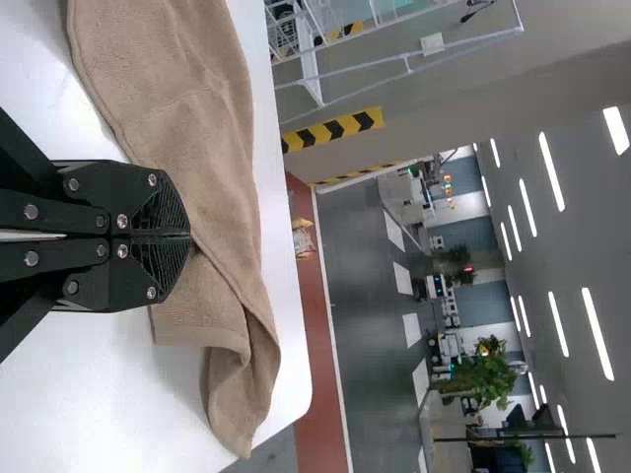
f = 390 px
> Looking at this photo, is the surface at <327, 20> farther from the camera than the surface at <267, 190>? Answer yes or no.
yes
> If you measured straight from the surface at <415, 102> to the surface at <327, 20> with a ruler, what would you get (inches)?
31.3 inches
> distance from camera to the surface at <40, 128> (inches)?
10.3 inches
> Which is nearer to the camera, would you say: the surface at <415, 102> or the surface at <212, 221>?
the surface at <212, 221>
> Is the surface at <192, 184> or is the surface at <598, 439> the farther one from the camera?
the surface at <598, 439>
